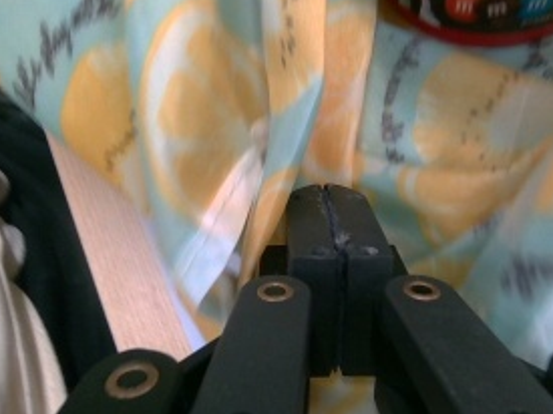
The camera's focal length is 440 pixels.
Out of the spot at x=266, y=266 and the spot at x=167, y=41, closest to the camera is the spot at x=266, y=266.
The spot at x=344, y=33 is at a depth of 119 millimetres.
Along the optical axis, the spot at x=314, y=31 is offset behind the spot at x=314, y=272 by 35 millimetres.
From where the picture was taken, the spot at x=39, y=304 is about 205 millimetres away.
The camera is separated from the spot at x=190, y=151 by 118 millimetres.
